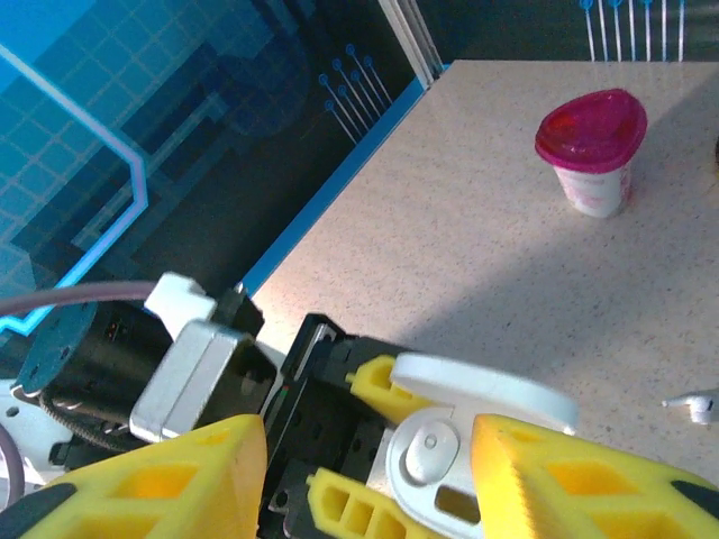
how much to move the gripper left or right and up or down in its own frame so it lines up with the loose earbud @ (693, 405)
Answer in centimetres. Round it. Move 26 cm to the right and 17 cm down.
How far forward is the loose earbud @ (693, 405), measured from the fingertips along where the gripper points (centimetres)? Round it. The loose earbud @ (693, 405): 19 cm.
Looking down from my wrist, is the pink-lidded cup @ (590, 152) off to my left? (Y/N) N
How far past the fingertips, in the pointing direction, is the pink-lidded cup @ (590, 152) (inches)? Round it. I'd say 14 in.
